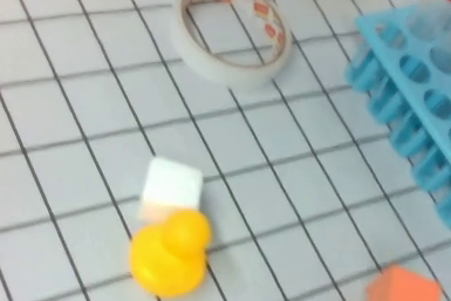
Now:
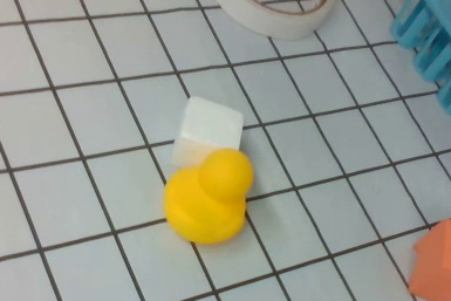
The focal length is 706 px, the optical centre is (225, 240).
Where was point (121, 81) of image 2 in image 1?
[88, 140]
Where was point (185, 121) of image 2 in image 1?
[149, 181]
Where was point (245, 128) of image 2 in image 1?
[206, 181]
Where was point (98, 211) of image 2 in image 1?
[68, 269]
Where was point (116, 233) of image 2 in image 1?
[85, 290]
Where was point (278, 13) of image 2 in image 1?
[237, 67]
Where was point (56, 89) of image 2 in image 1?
[27, 152]
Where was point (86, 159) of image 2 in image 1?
[56, 220]
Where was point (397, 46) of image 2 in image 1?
[351, 90]
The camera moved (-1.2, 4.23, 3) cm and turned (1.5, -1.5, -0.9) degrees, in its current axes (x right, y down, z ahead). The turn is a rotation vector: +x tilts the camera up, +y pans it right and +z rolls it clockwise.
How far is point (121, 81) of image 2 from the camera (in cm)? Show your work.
Match in image 1: (88, 140)
Lens distortion: small
With the camera's turn undone = (88, 140) rotated by (-1.5, 1.5, 0.9) degrees = (109, 157)
Shift in y = 157 - 81 = 76 px
Pixels from centre = 157 - 240 = -83 px
Depth = (focal length * move down - pixels from centre * move ahead) / shift = (706 * 4.23 - (-83) * 3) / 76 = (2986.38 - (-249)) / 76 = 3235.38 / 76 = 42.6 cm
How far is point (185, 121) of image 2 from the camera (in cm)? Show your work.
Match in image 1: (149, 181)
Lens distortion: small
With the camera's turn undone = (149, 181) rotated by (-1.5, 1.5, 0.9) degrees = (169, 199)
Shift in y = 199 - 121 = 78 px
Pixels from centre = 199 - 240 = -41 px
Depth = (focal length * move down - pixels from centre * move ahead) / shift = (706 * 4.23 - (-41) * 3) / 78 = (2986.38 - (-123)) / 78 = 3109.38 / 78 = 39.9 cm
